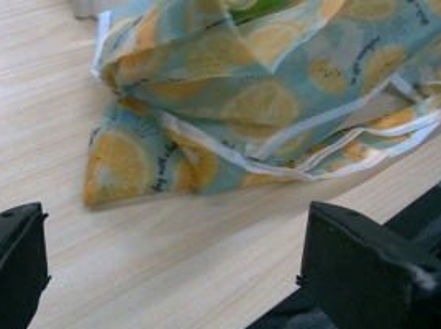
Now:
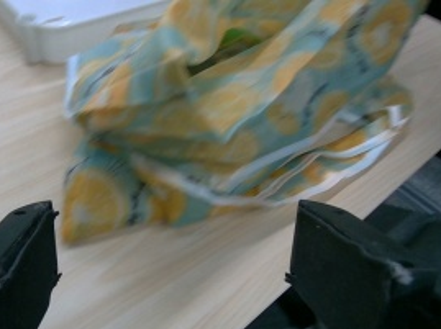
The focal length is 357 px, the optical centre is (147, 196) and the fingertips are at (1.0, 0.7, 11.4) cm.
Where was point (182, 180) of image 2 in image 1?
[215, 144]
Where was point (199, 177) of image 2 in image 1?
[232, 143]
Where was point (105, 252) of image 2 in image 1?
[129, 220]
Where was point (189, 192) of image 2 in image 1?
[222, 156]
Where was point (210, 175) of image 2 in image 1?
[245, 142]
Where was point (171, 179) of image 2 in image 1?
[203, 142]
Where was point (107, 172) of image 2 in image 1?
[133, 134]
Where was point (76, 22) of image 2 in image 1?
out of view
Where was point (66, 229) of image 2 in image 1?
[88, 192]
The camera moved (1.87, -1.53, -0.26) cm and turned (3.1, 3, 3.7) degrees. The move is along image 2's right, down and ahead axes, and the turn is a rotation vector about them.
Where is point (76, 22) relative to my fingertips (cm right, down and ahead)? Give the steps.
Match in image 1: out of view, so can't triangulate
Estimated depth: about 28.0 cm
Right of the camera: about -5.7 cm
Down from the camera: about -13.8 cm
From the fingertips = (right, down, depth) - fingertips = (-5.7, -13.8, 28.0) - (1.0, 0.7, 11.4) = (-6.7, -14.5, 16.6) cm
Between the fingers? no
